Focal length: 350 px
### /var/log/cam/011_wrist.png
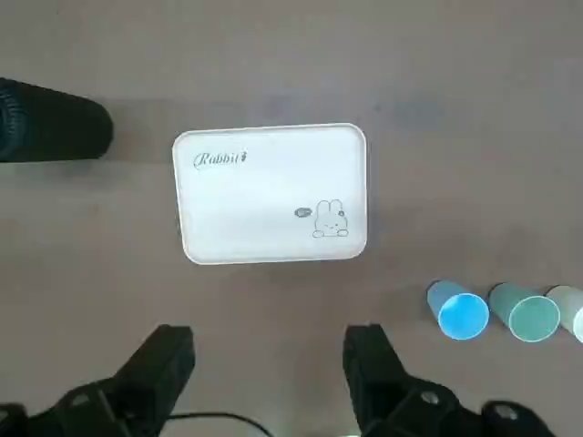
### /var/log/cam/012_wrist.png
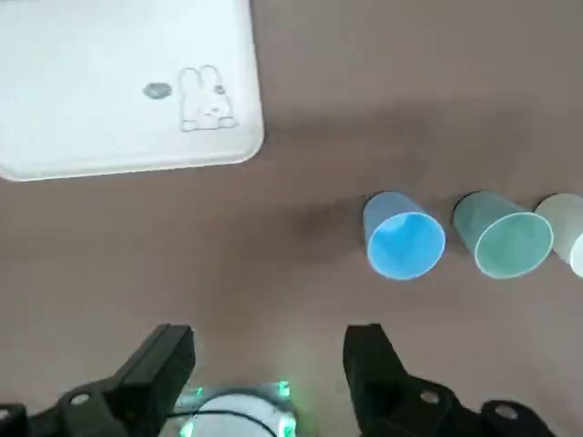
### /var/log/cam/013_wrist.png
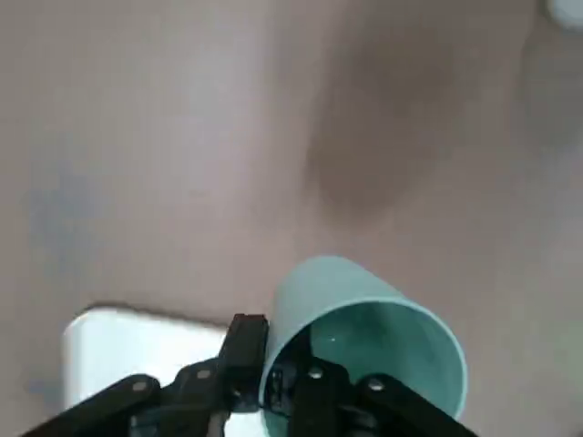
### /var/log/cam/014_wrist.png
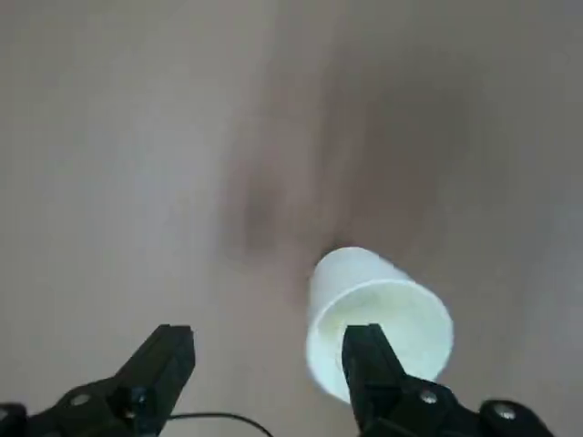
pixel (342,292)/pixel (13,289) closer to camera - pixel (342,292)
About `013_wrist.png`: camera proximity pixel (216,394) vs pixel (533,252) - pixel (216,394)
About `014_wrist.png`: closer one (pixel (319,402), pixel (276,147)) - pixel (276,147)
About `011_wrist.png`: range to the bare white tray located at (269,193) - 580 millimetres
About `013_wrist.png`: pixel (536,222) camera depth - 298 millimetres
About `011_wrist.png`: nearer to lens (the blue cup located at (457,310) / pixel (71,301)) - the blue cup located at (457,310)
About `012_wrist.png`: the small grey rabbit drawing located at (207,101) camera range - 363 millimetres
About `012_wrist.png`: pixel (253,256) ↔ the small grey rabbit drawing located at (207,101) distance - 192 millimetres
